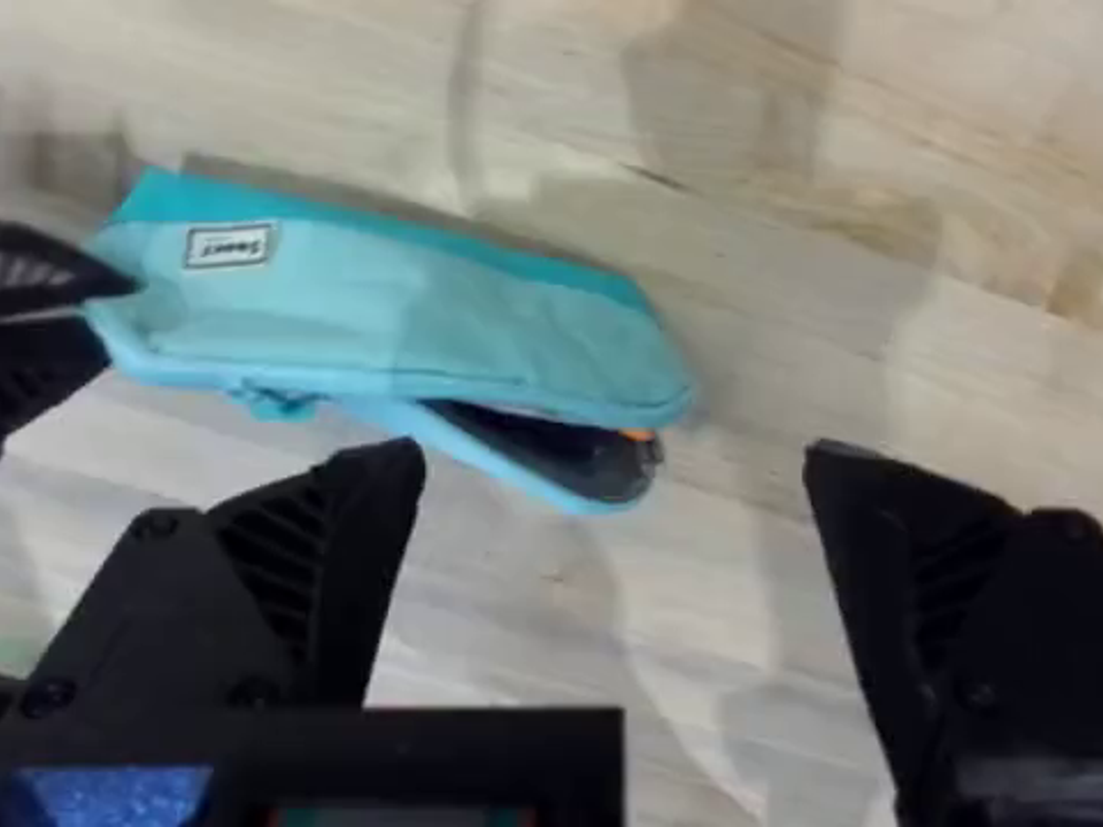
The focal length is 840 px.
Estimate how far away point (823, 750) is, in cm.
48.0
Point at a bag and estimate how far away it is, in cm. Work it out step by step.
Pixel: (394, 311)
Edge pixels: (93, 240), (678, 418)
Apparent size = √((678 - 93)² + (418 - 240)²) = 611 px
Real size ≈ 22.5 cm
Distance = focal length × real size / apparent size = 840 × 22.5 / 611 = 30.9 cm
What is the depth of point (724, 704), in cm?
46.7
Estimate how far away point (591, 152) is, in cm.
34.1
